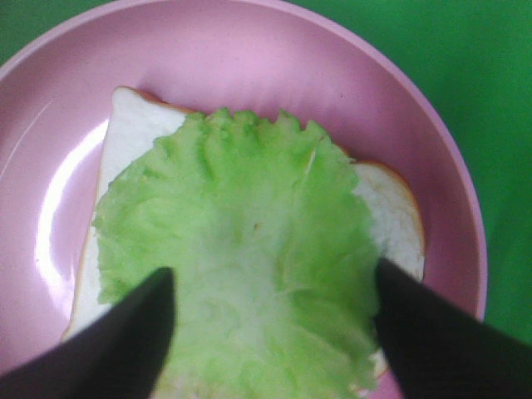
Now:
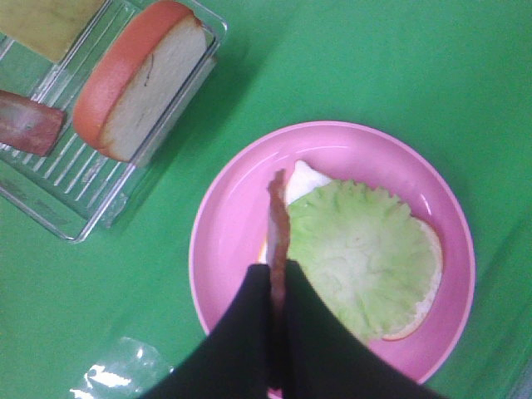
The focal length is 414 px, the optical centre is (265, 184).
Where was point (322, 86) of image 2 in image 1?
out of view
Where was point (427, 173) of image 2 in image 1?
[372, 70]
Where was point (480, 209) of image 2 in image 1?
[478, 122]
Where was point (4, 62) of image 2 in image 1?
out of view
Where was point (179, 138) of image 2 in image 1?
out of view
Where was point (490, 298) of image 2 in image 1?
[509, 275]
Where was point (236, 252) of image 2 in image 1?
[45, 284]
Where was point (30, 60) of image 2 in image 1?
out of view
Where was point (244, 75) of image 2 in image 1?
out of view
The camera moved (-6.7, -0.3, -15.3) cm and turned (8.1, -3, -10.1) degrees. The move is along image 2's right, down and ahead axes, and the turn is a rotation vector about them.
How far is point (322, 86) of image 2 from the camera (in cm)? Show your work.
Match in image 1: out of view, so can't triangulate
Depth ≈ 34.0 cm
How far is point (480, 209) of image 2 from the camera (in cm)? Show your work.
Match in image 1: (478, 122)
Lens distortion: small
Without the rotation = (478, 122) rotated by (-8.1, 3, 10.1) degrees = (508, 221)
Disparity in x = 508 − 480 = 28 px
Pixels from centre = 508 − 265 = 243 px
Depth = (focal length × move right − pixels from centre × move ahead) ÷ disparity = (414 × (-6.7) − 243 × (-15.3)) ÷ 28 = (-2773.8 − (-3717.9)) ÷ 28 = 944.1 ÷ 28 = 33.7 cm
